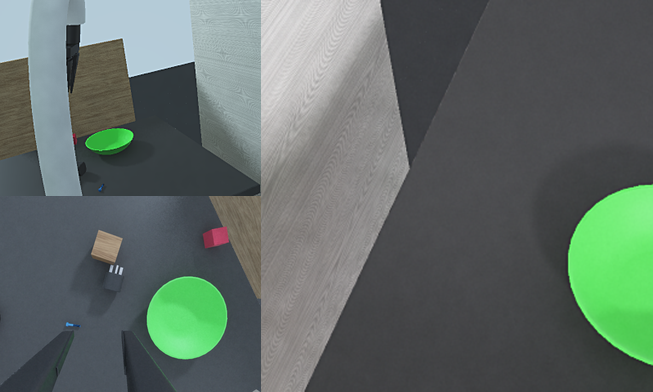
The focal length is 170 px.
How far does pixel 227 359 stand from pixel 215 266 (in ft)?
0.762

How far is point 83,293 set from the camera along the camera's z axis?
14.73 inches

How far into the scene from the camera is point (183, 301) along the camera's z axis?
1.343 ft

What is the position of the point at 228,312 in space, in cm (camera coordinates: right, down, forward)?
(23.7, 4.6, 43.4)

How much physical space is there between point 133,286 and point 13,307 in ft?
0.890

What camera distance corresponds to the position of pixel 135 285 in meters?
0.392

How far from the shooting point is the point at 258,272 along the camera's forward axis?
80.5 centimetres

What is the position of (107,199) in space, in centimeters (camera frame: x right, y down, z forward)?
(-5.3, -20.8, 37.0)

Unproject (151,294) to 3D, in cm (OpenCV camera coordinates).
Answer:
(4.7, 0.0, 40.0)

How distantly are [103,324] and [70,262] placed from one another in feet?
0.522

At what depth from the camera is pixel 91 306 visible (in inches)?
14.92

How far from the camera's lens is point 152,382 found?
63mm

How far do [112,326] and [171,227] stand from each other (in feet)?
0.872

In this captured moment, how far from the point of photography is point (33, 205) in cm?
34.6

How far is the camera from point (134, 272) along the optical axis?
15.35 inches

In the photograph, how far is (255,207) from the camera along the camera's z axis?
0.667m

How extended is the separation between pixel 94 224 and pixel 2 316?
287 mm
